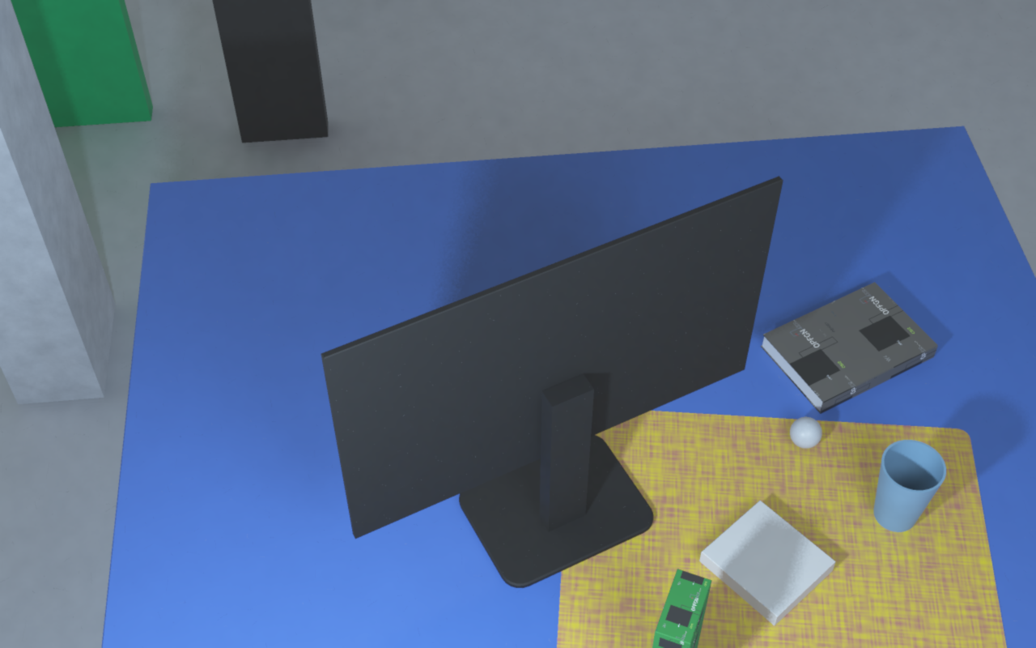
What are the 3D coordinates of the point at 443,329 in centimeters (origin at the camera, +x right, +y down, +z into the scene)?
(-7.7, 0.5, 139.7)

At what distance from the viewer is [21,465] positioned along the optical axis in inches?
109.13

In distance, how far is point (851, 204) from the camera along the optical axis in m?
2.160

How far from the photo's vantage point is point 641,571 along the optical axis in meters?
1.730

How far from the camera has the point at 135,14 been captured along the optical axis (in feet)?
12.266

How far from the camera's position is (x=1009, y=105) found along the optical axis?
3.490 metres

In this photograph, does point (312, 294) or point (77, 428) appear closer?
point (312, 294)

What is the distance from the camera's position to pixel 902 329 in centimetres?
195.7

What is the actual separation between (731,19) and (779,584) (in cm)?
235.4

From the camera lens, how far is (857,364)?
191.5 cm

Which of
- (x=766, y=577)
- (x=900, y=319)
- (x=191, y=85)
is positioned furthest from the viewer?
(x=191, y=85)

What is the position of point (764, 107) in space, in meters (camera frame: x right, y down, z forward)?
(0.634, -0.557, 3.487)

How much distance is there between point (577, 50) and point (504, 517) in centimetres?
211.8

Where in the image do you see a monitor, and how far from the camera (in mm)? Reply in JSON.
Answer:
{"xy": [549, 385], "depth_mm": 1567}

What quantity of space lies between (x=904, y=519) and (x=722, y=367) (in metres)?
0.305

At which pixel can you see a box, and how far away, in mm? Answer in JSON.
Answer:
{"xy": [767, 562], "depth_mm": 1710}

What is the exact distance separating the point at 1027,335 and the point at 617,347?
2.455 ft

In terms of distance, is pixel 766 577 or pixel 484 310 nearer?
pixel 484 310

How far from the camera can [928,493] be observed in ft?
5.519
